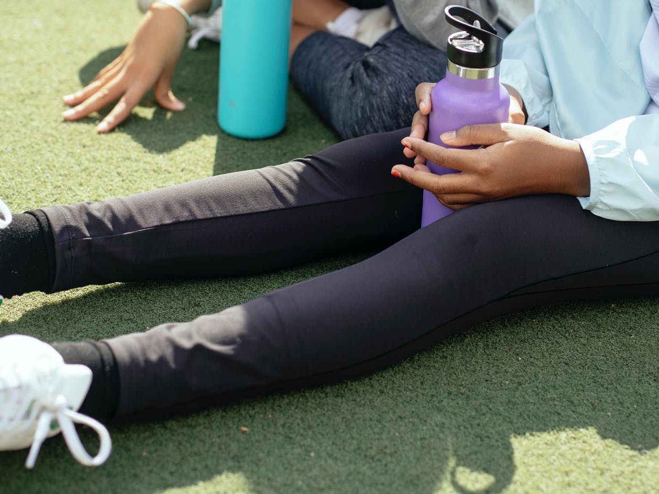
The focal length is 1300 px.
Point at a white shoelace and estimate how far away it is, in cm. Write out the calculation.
Position in the image: (69, 434)
Endpoints: (37, 423), (111, 447)
Apparent span = sqrt((111 - 37)^2 + (447 - 423)^2) = 78 px
Actual span: about 6.4 cm
Distance from the camera = focal length * actual span / apparent span = 1300 * 6.4 / 78 = 106.7 cm
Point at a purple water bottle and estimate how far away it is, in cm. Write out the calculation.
Position in the image: (466, 90)
Endpoints: (432, 221), (481, 17)
Apparent span = sqrt((481 - 432)^2 + (221 - 17)^2) = 210 px
Actual span: about 19.7 cm
Distance from the camera = focal length * actual span / apparent span = 1300 * 19.7 / 210 = 122.0 cm
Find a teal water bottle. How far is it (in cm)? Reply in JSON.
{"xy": [256, 22], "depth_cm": 153.0}
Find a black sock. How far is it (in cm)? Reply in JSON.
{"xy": [12, 254], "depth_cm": 119.8}
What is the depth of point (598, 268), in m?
1.24
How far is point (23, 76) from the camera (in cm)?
165.9
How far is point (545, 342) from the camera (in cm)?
127.3
